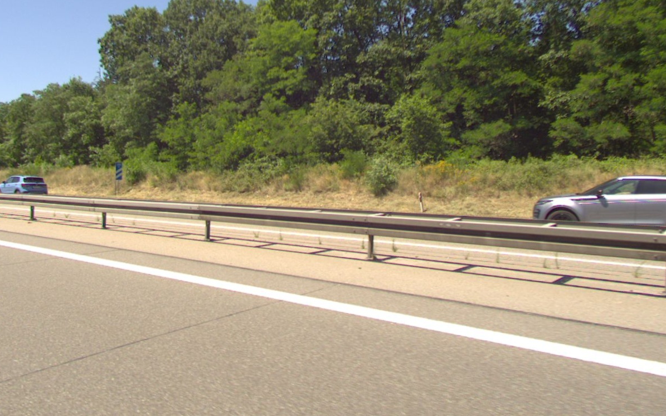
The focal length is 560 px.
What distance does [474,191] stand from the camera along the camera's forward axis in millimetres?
29955

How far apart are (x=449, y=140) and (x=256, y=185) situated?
43.7 ft

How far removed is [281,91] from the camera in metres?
48.4

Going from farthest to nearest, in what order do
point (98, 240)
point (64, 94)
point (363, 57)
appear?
point (64, 94)
point (363, 57)
point (98, 240)

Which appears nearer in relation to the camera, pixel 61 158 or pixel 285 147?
pixel 285 147

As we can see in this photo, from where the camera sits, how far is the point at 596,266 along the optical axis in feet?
29.7

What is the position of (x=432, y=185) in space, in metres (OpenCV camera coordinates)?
(5.37, -1.25, 31.43)

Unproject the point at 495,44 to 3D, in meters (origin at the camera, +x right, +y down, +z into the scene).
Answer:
(11.28, -11.17, 39.58)

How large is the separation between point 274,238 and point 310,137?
25.8 meters

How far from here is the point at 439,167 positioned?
31745 millimetres

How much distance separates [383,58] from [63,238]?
37.0 m

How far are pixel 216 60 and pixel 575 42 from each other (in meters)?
33.7

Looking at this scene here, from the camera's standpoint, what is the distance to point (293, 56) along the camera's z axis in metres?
49.0

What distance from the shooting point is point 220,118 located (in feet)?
167

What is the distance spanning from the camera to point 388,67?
157ft

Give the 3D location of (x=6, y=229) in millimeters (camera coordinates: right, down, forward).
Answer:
(-8435, 567, 13648)

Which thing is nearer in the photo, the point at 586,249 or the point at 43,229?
the point at 586,249

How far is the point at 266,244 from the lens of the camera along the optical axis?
11.1m

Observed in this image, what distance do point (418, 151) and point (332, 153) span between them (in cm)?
626

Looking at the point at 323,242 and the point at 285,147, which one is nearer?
the point at 323,242

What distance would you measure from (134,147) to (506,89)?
3815 cm

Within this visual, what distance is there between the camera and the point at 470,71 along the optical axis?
44030mm

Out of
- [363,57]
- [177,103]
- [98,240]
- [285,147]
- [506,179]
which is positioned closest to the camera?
[98,240]
